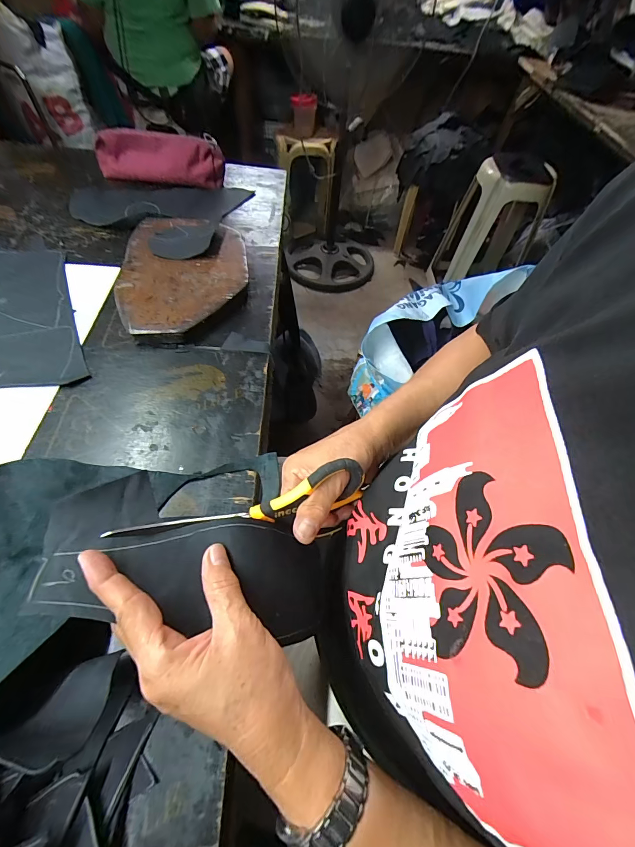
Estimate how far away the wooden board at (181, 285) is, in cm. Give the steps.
Endpoints: (114, 285), (248, 285)
True size ~ 19.8 cm
Size in pixels = 248 - 114 = 134 px
Focal length ~ 350 px
Distance = focal length * true size / size in pixels = 350 * 19.8 / 134 = 51.7 cm
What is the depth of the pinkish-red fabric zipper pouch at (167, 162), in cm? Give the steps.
Endpoints: (95, 152), (224, 164)
True size ~ 24.7 cm
Size in pixels = sqrt((224 - 95)**2 + (164 - 152)**2) = 130 px
Distance = focal length * true size / size in pixels = 350 * 24.7 / 130 = 66.5 cm
